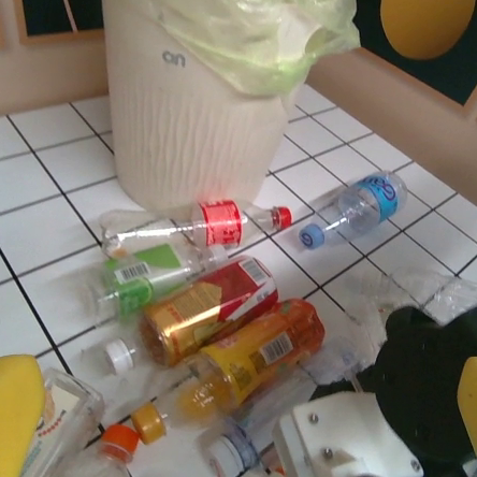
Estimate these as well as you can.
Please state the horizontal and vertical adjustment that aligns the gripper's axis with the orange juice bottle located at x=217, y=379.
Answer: 27 mm to the left / 223 mm down.
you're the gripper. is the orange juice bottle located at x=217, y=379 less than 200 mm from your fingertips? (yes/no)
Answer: No.
